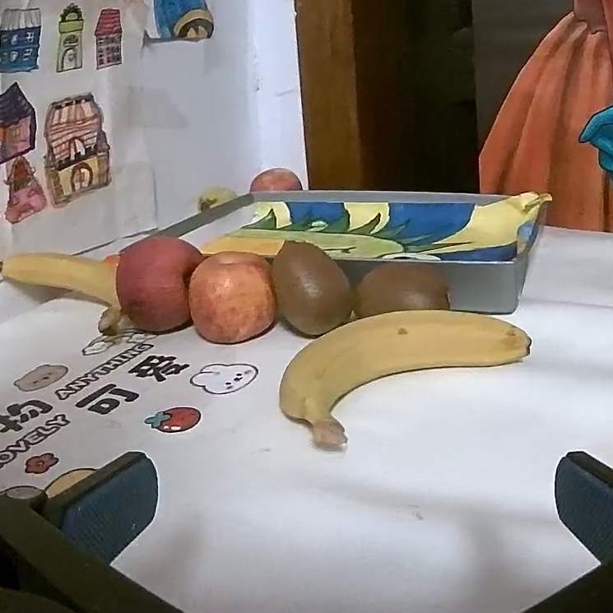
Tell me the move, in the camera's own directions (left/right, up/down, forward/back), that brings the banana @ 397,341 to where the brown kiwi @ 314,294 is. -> 5.1 cm to the left, 2.9 cm up and 4.9 cm forward
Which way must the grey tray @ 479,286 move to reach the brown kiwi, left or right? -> left
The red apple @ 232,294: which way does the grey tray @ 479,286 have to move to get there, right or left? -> left
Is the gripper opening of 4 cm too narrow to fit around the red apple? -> yep
